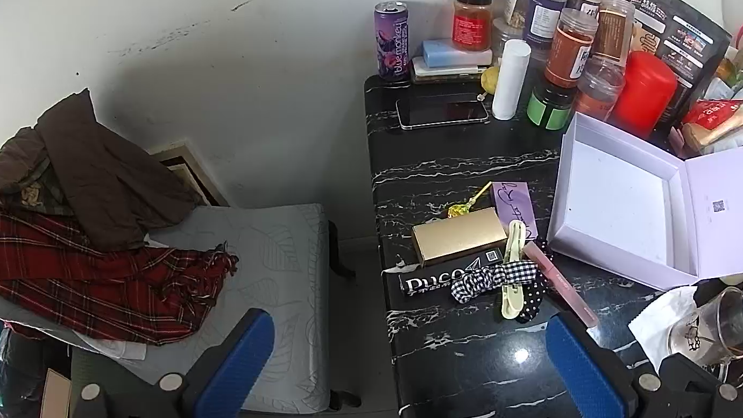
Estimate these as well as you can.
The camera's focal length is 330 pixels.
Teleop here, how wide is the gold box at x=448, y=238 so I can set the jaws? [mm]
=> It measures about 44 mm.
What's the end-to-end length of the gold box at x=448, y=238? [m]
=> 0.103 m.
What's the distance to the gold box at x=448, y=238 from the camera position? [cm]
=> The gold box at x=448, y=238 sits about 36.0 cm away.
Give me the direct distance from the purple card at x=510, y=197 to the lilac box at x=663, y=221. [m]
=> Looks like 0.270 m.
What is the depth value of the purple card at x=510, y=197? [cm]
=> Estimated at 41.2 cm.
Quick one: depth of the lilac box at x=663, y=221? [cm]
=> Approximately 40.1 cm.
